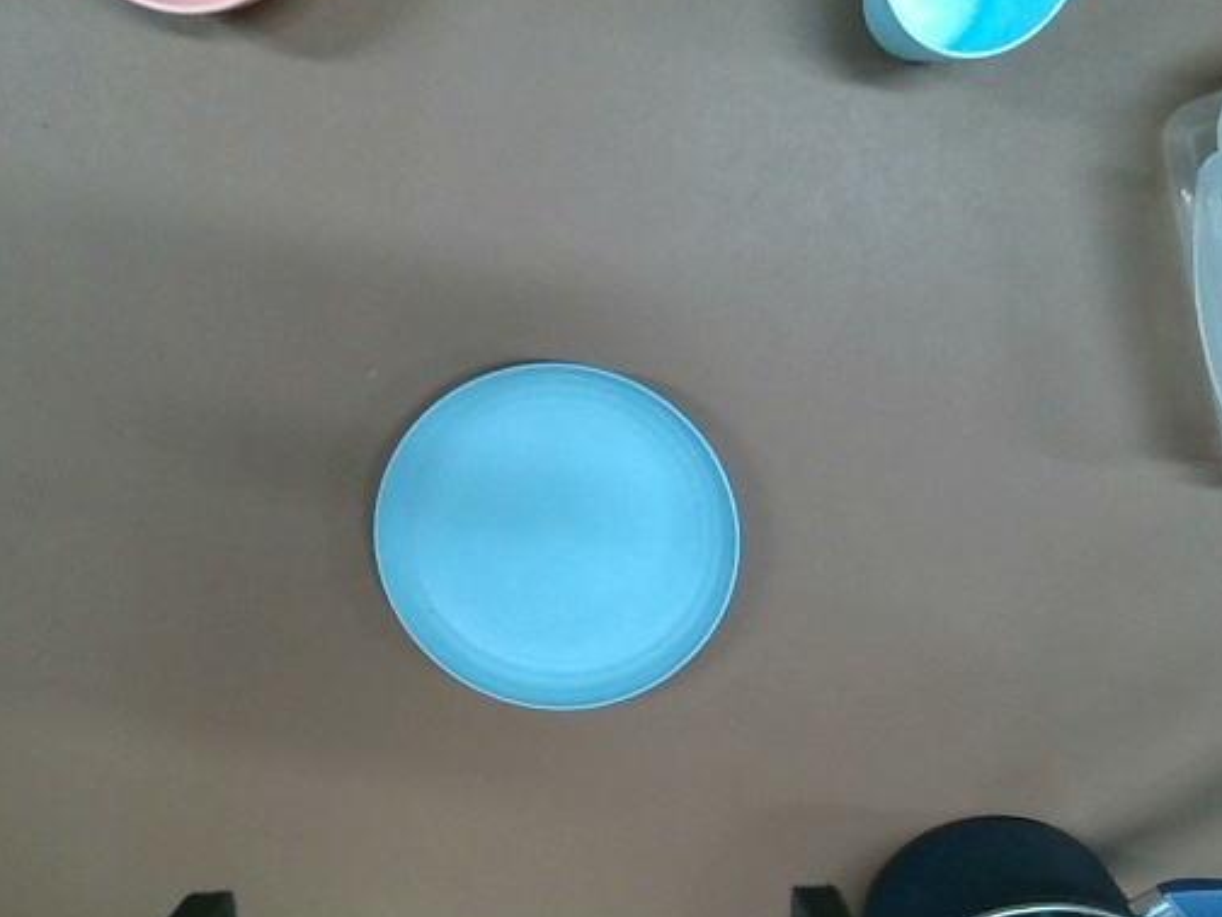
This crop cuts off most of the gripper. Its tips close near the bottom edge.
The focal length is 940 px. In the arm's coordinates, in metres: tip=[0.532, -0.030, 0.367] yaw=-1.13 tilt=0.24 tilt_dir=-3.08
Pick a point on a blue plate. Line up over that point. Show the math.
Blue plate: pixel (554, 534)
Going straight down, the gripper lands at: (613, 443)
Gap right in the image ≈ -0.034 m
Gap up in the image ≈ -0.053 m
Image right, in the arm's axes = (cos(yaw), sin(yaw)) = (cos(-1.13), sin(-1.13)) = (0.427, -0.904)
Image up, in the arm's axes = (-sin(yaw), cos(yaw)) = (0.904, 0.427)
Move = gap right × image right + gap up × image up = -0.034 × (0.427, -0.904) + (-0.053) × (0.904, 0.427) = (-0.062, 0.008) m
Target = tip + move = (0.532, -0.030) + (-0.062, 0.008) = (0.470, -0.022) m
Length of the move = √((-0.062)² + 0.008²) = 0.063 m
Lined up already (within 0.02 m)? 0.063 ≥ 0.02, so no
